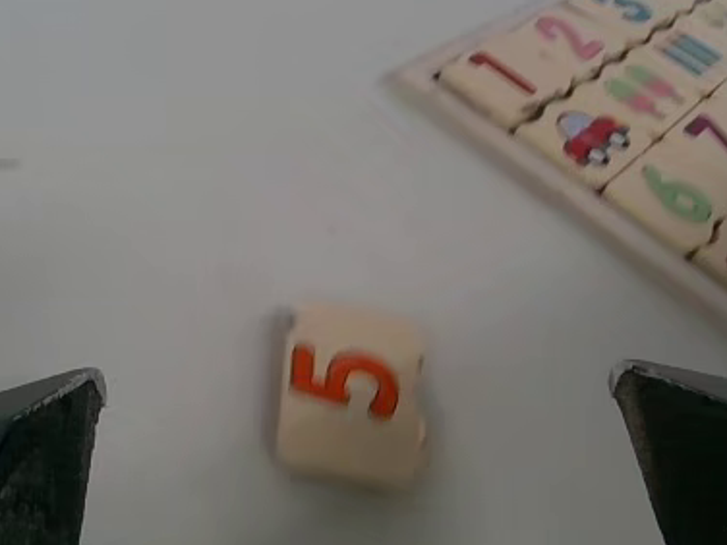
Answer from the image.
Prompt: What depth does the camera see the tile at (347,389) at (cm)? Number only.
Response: 14.0

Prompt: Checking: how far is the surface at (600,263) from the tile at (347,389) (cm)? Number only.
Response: 8.1

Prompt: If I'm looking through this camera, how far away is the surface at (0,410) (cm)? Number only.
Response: 7.4

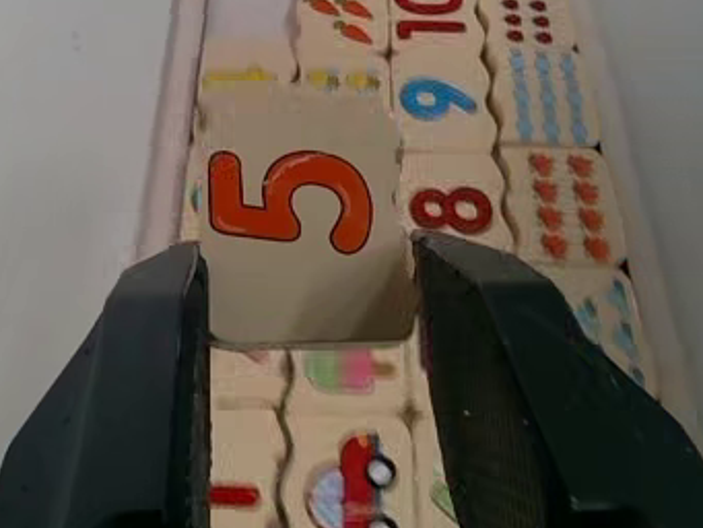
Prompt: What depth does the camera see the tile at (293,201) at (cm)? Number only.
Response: 10.2

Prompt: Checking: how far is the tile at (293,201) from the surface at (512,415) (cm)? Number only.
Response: 4.2

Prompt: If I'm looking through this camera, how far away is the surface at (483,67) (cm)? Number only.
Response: 23.7

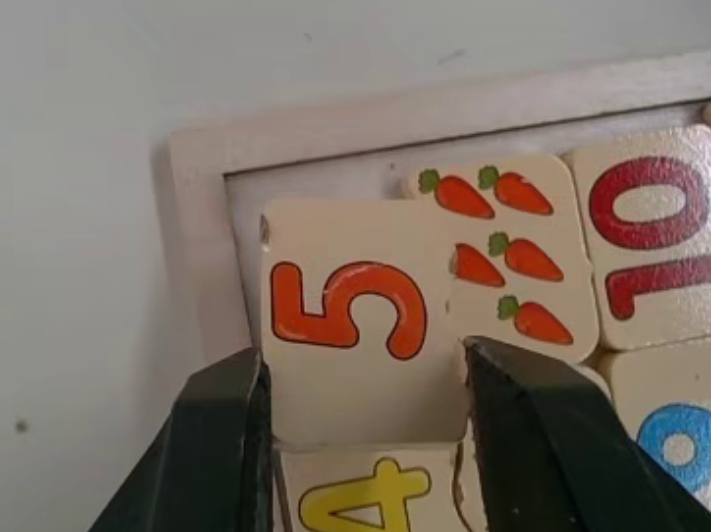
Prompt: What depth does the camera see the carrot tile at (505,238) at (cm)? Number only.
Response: 12.8

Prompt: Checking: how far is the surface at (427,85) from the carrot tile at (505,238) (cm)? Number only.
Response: 2.9

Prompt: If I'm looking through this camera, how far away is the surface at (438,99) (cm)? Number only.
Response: 13.2

